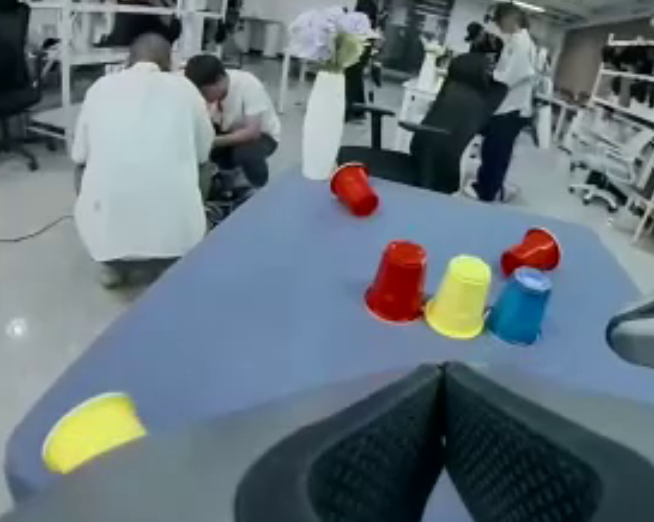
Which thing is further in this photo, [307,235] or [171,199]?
[171,199]

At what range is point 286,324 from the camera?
1.331ft

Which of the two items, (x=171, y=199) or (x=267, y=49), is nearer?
(x=171, y=199)

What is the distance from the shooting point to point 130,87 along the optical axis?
3.977 ft

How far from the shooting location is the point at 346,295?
45.2 centimetres

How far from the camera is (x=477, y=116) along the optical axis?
1.525 metres

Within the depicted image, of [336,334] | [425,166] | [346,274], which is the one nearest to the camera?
[336,334]

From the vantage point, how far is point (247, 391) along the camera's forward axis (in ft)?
1.095

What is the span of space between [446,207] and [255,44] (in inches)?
242.34

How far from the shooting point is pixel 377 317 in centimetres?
42.5

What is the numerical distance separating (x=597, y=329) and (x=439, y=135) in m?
1.162

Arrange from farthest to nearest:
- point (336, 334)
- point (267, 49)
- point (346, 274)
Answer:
point (267, 49) > point (346, 274) > point (336, 334)

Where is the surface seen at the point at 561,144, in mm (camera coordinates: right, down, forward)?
(3716, -1817, 4736)

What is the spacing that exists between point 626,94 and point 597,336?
441.3 cm

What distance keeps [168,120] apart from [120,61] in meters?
1.552

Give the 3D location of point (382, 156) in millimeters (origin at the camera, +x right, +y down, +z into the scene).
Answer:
(270, -537, 1803)

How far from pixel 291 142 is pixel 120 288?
7.249 feet

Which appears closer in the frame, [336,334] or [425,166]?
[336,334]

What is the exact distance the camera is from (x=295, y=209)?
2.030 ft

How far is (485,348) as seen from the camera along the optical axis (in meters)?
0.387

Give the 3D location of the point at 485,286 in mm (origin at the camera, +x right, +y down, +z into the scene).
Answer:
(170, 32, 373)

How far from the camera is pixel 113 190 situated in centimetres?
121.9

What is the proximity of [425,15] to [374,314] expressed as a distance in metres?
5.828
